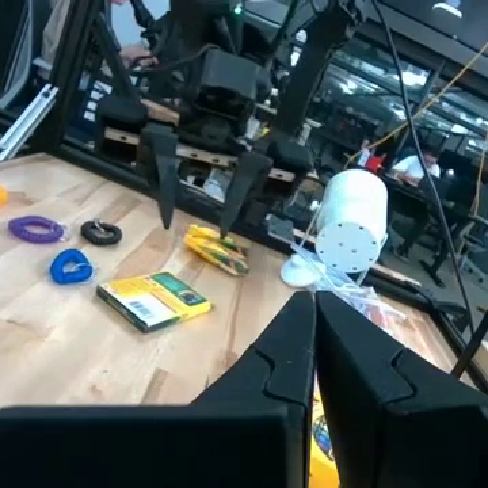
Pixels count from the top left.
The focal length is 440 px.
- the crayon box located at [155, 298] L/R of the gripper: left
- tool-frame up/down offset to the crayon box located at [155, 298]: 6 in down
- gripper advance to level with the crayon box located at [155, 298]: 12 in
